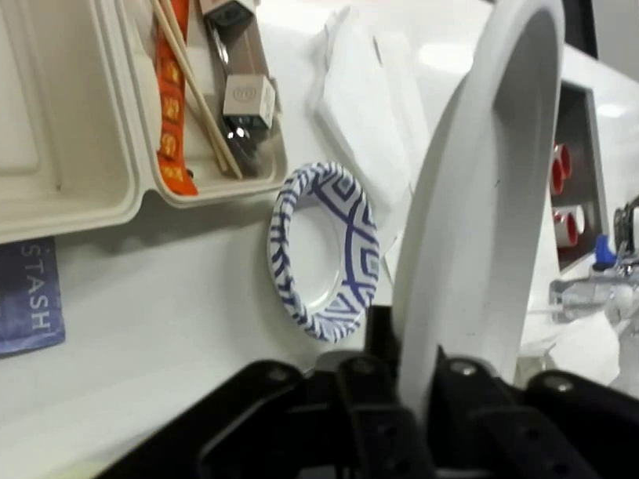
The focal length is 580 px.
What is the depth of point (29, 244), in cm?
32.5
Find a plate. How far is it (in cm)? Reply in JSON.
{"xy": [324, 234], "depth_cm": 53.5}
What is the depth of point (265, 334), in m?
0.47
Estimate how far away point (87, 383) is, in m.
0.35
